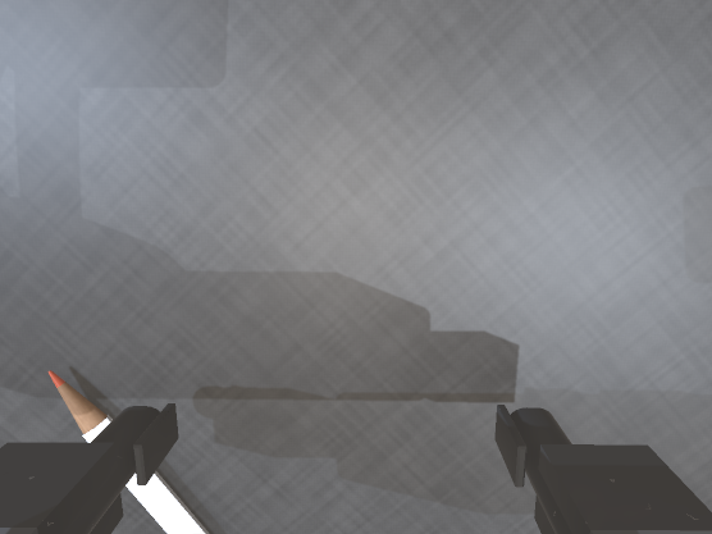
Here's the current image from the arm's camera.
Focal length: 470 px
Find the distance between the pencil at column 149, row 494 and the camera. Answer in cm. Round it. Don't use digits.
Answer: Fifteen centimetres
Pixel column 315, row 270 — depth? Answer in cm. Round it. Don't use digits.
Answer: Thirteen centimetres
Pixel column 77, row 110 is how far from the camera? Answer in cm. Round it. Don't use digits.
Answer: Thirteen centimetres
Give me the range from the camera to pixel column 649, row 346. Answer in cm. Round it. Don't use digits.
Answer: Fourteen centimetres
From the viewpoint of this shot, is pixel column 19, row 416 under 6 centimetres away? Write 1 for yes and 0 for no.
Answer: 0
